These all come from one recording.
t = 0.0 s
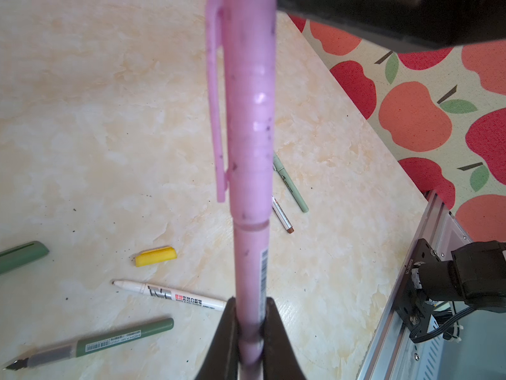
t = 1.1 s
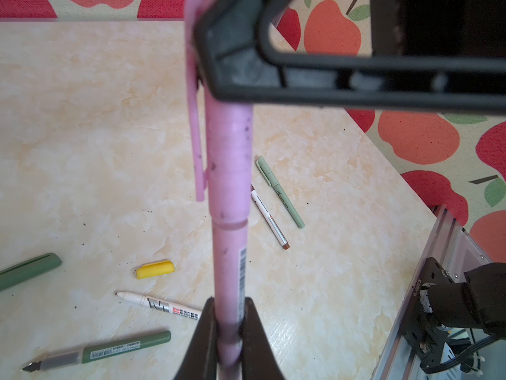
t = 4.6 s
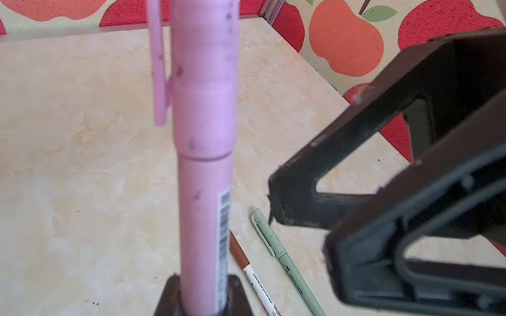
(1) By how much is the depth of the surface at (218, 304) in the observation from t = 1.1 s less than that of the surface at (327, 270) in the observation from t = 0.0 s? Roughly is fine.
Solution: 0.27 meters
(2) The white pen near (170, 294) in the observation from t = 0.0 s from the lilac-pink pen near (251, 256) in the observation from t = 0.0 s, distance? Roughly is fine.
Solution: 0.20 meters
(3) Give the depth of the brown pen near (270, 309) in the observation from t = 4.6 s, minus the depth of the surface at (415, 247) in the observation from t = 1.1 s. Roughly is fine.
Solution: -0.11 meters
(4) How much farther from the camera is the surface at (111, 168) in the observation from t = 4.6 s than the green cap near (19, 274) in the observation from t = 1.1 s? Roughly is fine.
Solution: 0.21 meters
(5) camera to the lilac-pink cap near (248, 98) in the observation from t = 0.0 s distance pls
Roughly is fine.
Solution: 0.05 meters
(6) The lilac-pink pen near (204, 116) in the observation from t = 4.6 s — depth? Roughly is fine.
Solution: 0.06 meters
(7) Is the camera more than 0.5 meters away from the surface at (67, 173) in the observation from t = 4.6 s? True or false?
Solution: false
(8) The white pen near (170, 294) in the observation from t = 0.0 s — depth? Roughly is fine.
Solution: 0.23 meters
